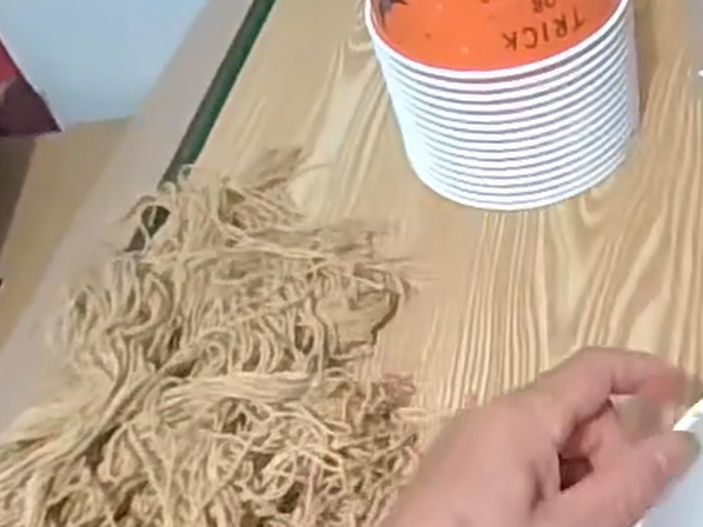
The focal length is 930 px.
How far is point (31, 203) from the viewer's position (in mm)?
1269

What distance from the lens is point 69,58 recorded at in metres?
1.367

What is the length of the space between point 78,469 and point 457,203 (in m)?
0.260

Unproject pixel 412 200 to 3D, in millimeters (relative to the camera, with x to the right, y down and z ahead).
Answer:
(42, -42, 623)

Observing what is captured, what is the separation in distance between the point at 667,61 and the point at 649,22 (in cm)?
5.4

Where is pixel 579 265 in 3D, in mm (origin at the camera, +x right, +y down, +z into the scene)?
(139, 2, 553)

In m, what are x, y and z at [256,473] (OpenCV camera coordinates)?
(-0.040, 0.099, 0.472)

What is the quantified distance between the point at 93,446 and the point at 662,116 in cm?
40.1

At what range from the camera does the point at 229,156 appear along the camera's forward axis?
27.69 inches

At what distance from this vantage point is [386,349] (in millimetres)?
551

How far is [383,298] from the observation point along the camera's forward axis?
0.555 meters

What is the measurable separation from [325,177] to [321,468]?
0.814 ft

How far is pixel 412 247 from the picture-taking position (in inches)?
23.45

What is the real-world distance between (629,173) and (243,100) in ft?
1.018

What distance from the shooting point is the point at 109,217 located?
27.63 inches

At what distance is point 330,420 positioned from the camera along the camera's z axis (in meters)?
0.473

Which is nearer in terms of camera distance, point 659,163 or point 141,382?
point 141,382

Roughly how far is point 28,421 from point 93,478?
6.3cm

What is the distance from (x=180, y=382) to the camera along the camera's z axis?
513 mm
